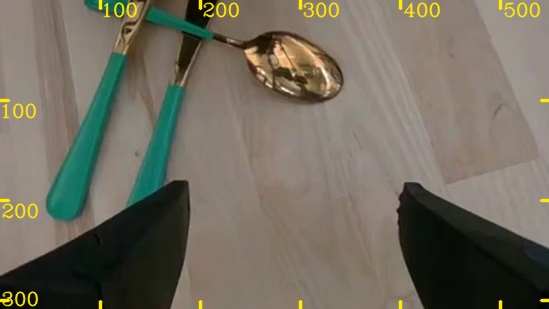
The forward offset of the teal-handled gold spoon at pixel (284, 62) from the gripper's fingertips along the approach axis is 5 inches.
